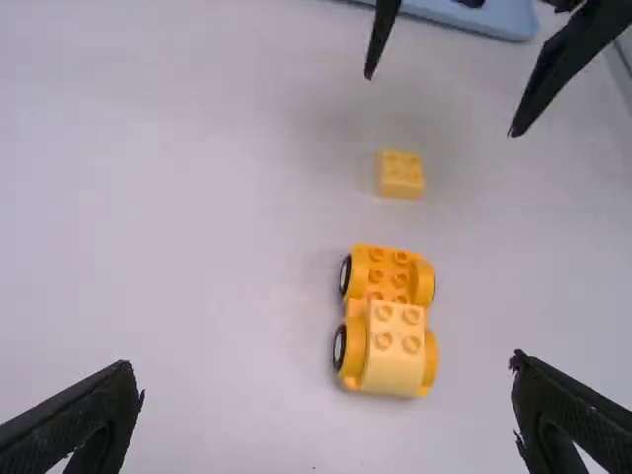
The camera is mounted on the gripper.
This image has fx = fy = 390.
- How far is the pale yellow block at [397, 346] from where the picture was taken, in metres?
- 0.22 metres
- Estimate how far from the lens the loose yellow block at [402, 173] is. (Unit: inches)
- 12 inches
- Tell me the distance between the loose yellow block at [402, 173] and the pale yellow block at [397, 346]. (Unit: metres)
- 0.15 metres
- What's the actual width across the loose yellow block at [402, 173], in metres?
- 0.04 metres
